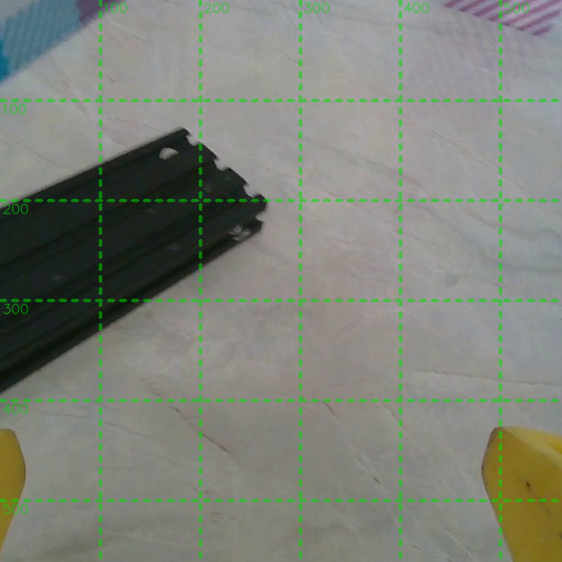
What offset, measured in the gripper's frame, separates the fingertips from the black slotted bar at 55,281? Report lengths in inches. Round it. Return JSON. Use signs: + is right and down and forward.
{"right_in": -3, "down_in": 0, "forward_in": 3}

